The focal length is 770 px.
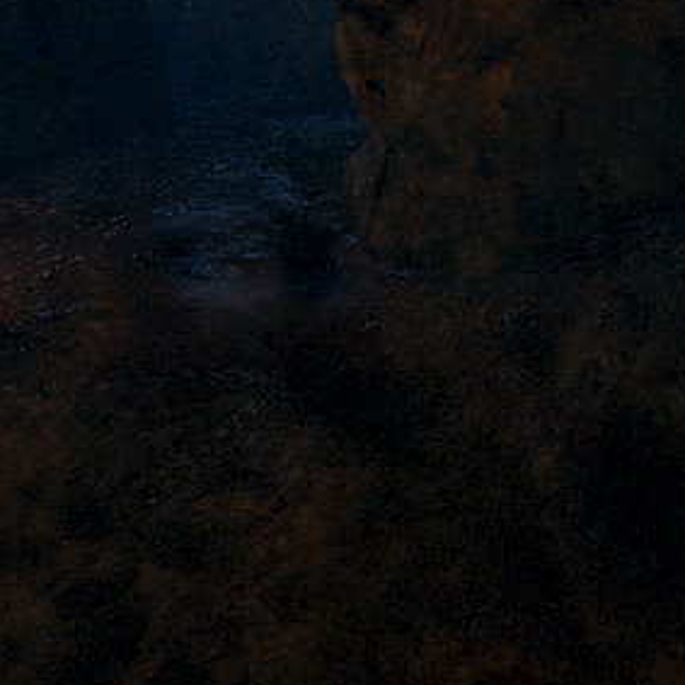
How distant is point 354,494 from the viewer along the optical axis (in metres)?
2.63

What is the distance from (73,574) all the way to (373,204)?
2.41 meters

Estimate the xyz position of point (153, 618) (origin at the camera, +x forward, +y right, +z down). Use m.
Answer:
(2.38, -0.49, 0.76)

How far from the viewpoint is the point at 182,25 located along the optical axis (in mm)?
9511

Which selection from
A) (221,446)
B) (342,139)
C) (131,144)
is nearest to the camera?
(221,446)

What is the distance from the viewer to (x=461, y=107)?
3698mm

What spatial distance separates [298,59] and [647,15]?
5192 millimetres

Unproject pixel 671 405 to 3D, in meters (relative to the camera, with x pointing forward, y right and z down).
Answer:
(2.39, 1.08, 0.21)

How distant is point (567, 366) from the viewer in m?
2.86

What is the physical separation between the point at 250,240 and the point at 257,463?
2.20 metres

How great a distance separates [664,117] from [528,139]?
75cm

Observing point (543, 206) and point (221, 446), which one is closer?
point (221, 446)

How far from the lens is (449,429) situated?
2.80 m

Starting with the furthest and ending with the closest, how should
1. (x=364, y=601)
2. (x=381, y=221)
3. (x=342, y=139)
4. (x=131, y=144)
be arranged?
(x=131, y=144)
(x=342, y=139)
(x=381, y=221)
(x=364, y=601)

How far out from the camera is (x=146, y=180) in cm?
617

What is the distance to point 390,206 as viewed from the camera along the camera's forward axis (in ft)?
13.4

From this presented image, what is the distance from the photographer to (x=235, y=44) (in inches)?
363

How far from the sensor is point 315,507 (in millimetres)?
2640

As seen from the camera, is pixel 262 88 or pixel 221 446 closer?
pixel 221 446

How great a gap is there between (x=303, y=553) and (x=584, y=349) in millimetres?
1235

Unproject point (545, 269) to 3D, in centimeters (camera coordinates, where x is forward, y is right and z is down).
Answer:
(337, 92, -33)

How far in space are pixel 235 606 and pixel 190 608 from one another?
5.0 inches

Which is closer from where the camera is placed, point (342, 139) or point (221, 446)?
point (221, 446)
